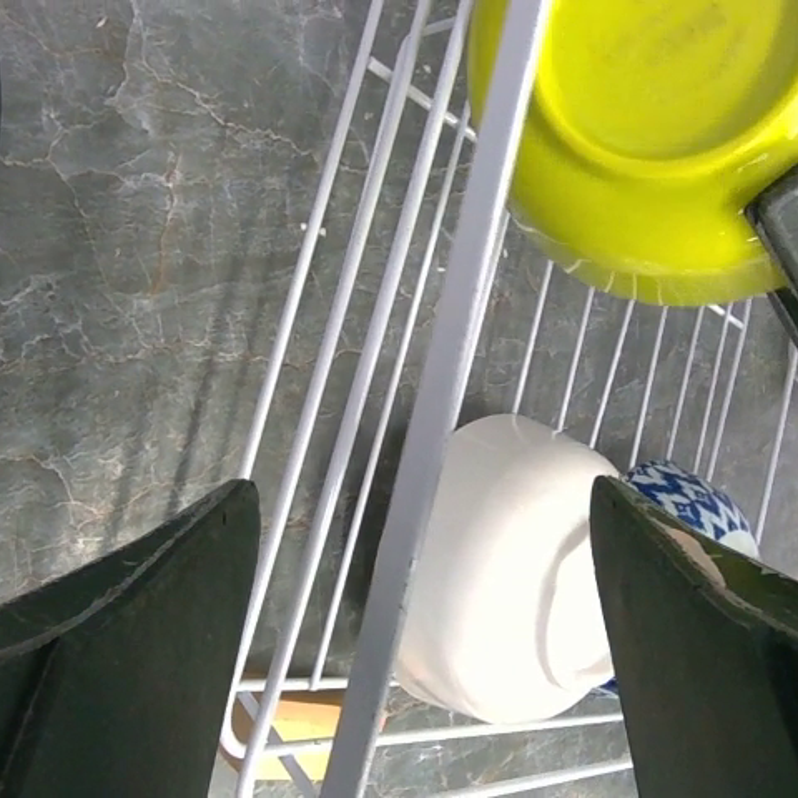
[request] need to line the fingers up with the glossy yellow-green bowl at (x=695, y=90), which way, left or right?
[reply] Right.
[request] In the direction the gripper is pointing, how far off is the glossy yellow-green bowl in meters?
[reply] 0.058 m.
